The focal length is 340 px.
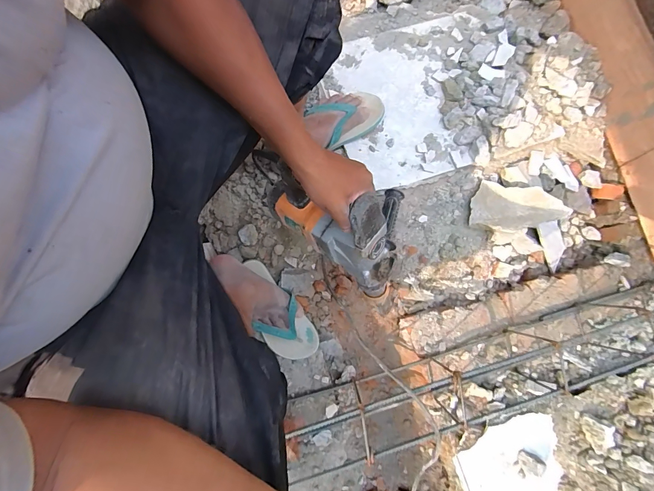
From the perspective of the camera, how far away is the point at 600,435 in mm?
748

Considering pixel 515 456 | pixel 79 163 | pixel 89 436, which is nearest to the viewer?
pixel 79 163

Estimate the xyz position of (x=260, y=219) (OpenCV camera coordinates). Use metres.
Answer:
(-0.159, -0.064, 0.809)

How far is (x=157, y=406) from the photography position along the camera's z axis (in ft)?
1.142

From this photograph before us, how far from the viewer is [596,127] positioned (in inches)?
35.97

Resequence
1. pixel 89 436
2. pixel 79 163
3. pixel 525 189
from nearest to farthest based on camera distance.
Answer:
pixel 79 163 → pixel 89 436 → pixel 525 189

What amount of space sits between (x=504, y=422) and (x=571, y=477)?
0.545 feet

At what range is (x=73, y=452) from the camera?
10.66 inches

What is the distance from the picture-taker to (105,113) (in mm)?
269

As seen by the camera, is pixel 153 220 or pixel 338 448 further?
pixel 338 448

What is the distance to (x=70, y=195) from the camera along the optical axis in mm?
252

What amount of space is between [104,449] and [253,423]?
14.2 cm

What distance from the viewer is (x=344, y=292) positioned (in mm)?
883

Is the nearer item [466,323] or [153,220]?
[153,220]

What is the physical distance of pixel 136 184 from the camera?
307mm

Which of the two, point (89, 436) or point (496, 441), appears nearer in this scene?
point (89, 436)

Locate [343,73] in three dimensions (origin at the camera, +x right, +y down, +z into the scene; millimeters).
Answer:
(41, -431, 835)

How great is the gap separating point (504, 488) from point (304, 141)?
2.694ft

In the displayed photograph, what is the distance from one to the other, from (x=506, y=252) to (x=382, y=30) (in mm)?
668

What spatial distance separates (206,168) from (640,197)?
108.4 cm

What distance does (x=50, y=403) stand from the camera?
29.5cm

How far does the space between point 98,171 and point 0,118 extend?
74 mm

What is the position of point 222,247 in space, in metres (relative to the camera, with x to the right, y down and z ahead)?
(-0.243, 0.002, 0.787)
